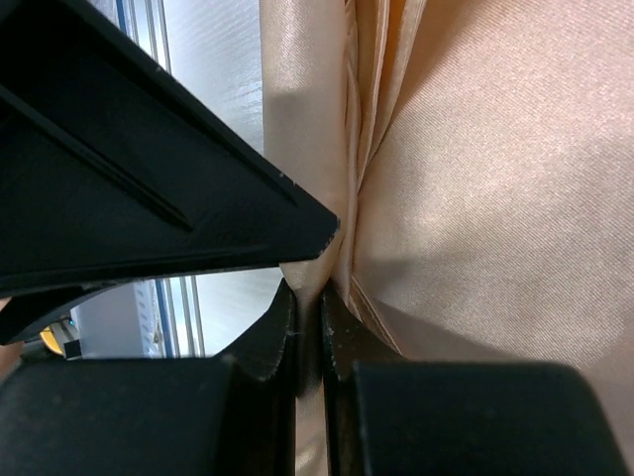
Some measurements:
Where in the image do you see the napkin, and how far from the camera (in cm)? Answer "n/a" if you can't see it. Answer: (495, 198), 10.1 cm
